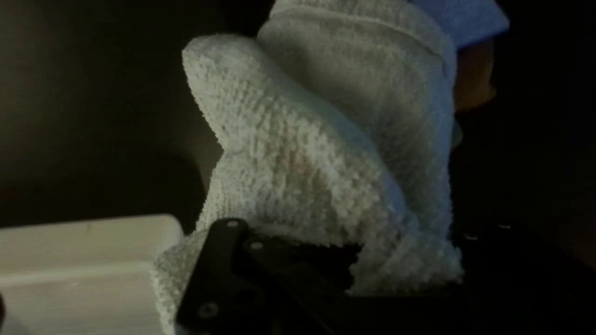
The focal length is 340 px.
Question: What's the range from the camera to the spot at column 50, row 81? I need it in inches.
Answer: 11.2 in

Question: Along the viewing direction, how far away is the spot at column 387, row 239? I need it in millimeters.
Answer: 107 mm

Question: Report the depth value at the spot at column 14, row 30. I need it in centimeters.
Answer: 26.0 cm

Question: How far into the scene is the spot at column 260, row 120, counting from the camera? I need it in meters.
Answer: 0.129 m

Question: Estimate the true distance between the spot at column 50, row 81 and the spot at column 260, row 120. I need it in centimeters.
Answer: 25.4 cm

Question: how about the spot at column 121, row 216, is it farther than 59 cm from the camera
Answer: no

